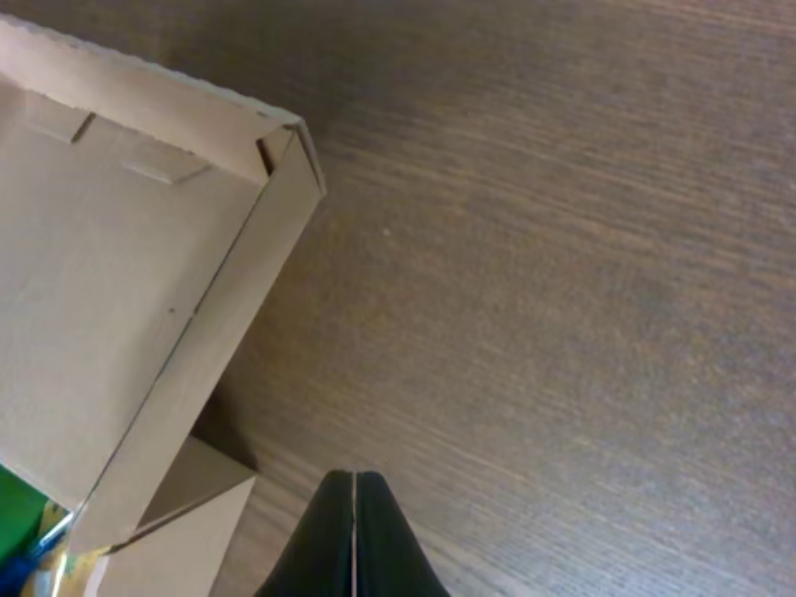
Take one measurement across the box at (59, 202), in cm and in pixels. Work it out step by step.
Real span ≈ 14.7 cm
Edges: (1, 461), (94, 47)
Span in pixels = √((94 - 1)² + (461 - 47)²) = 424 px
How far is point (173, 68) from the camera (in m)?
0.291
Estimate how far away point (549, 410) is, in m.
0.226
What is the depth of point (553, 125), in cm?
23.3
